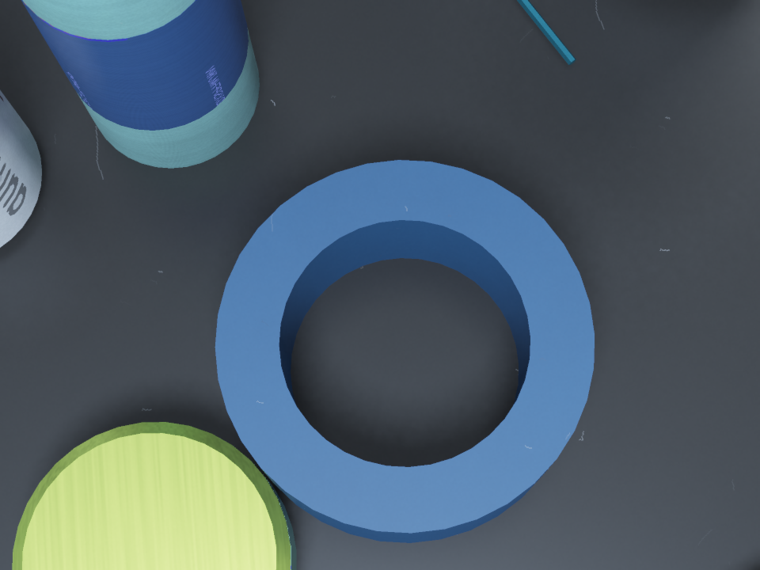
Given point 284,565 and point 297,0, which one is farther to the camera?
point 297,0

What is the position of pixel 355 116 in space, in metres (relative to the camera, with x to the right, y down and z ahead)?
(-0.008, -0.058, 0.525)

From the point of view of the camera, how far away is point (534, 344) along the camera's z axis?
1.499 feet

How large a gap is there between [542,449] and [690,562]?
0.252 ft

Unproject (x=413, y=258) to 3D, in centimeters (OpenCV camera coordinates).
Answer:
(1.1, -0.9, 51.2)

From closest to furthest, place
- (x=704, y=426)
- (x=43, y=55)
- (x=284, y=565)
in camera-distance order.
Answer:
1. (x=284, y=565)
2. (x=704, y=426)
3. (x=43, y=55)

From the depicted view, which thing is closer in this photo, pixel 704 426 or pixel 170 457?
pixel 170 457

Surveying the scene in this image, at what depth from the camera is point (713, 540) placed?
490mm

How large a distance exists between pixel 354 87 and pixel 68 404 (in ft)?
0.479

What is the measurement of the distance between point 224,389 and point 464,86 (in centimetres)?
14.5

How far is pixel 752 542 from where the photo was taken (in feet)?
1.607

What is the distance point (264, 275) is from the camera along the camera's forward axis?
0.463 metres

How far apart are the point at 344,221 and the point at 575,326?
0.254 ft

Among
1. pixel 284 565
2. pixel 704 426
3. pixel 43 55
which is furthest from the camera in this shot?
pixel 43 55

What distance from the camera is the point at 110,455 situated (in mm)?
464

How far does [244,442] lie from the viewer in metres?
0.451

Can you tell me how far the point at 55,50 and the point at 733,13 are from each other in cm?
23.8

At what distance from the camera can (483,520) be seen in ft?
1.544

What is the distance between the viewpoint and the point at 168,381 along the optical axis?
50.5 cm

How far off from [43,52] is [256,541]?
19.3cm

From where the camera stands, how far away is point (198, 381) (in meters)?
0.504

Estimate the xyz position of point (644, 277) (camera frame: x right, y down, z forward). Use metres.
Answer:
(0.089, -0.003, 0.510)

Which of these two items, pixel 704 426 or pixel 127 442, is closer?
pixel 127 442
